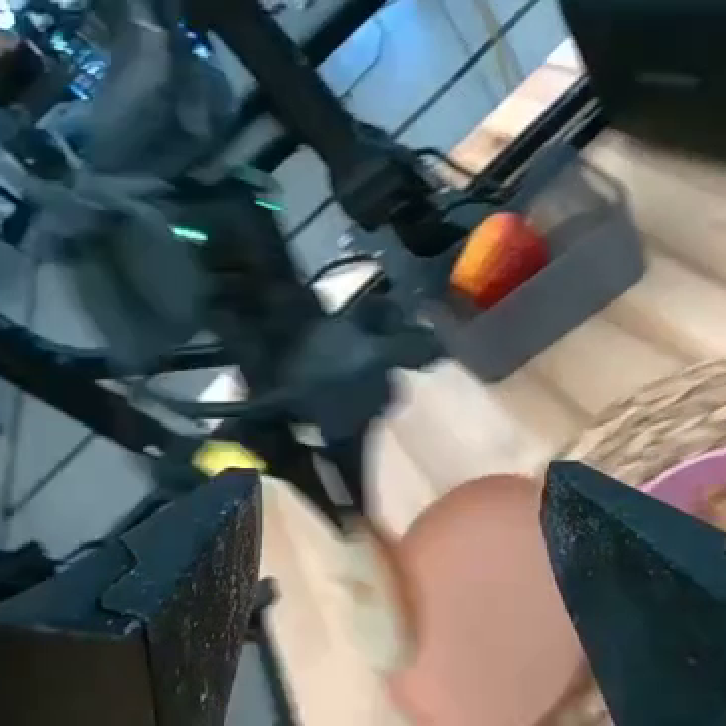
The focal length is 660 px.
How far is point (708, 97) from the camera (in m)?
0.50
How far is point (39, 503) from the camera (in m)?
2.96
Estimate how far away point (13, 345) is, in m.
0.57
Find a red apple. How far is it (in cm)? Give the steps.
Location: (501, 257)
Endpoints: (457, 292), (533, 226)
Span in the image = √((533 - 457)² + (292 - 226)²) = 101 px
Actual span ≈ 8.8 cm
Distance from the camera = focal length · actual span / span in the image = 660 · 8.8 / 101 = 57.5 cm
